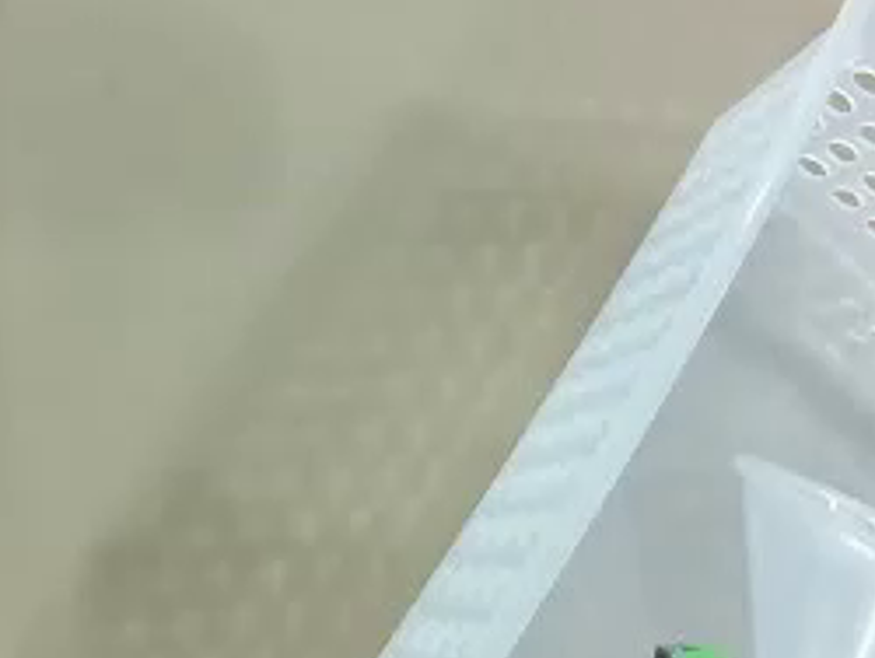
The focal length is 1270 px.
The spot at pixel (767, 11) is 0 mm above the table.
